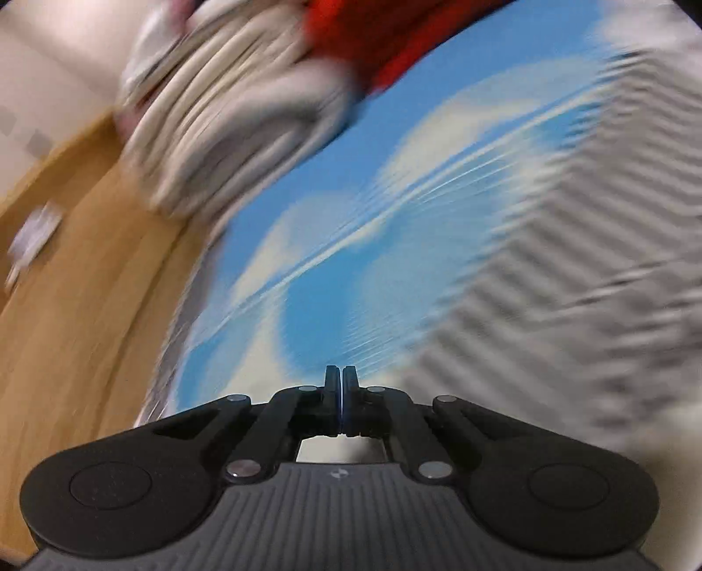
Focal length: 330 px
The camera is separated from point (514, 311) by 13.4 centimetres.
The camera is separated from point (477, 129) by 22.8 centimetres.
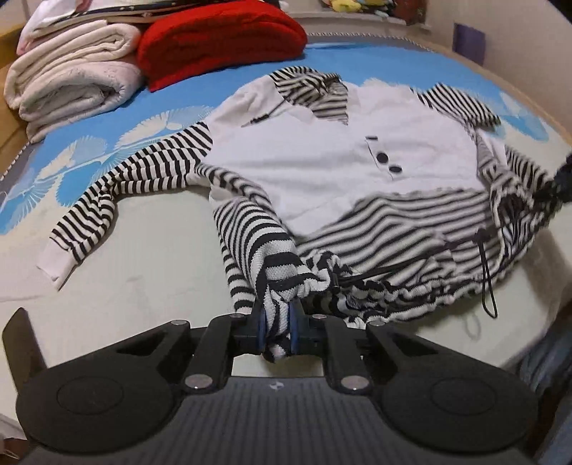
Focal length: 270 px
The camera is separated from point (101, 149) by 51.8 centimetres.
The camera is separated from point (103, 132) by 58.3 centimetres.
